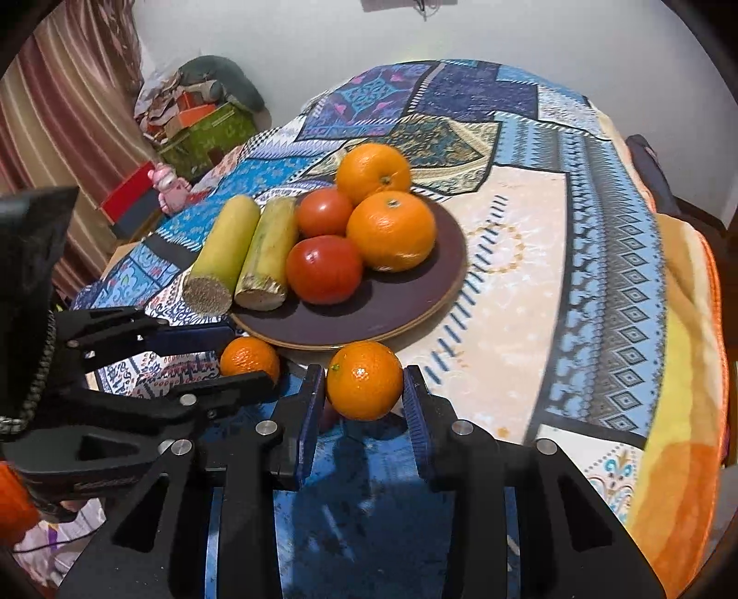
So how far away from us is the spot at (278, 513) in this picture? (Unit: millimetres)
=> 118 mm
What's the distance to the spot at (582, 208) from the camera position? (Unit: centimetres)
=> 17.2 cm
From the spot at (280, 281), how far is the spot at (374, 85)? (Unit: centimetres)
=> 49.3 cm
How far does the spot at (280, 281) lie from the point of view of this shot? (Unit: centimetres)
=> 17.7 cm
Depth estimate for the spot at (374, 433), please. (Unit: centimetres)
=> 14.0 cm
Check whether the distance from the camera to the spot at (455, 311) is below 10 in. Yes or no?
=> Yes
